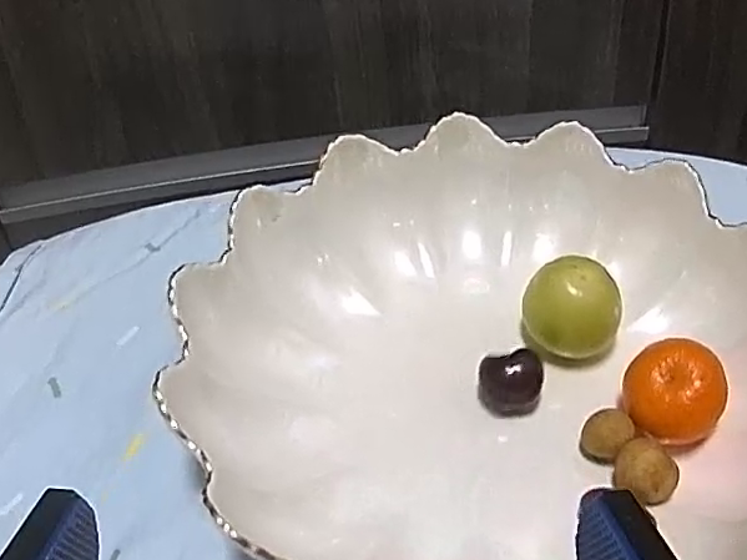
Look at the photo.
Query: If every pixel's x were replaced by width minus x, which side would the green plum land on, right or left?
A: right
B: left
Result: B
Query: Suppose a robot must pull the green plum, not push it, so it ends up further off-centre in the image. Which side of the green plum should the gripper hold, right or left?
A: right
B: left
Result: A
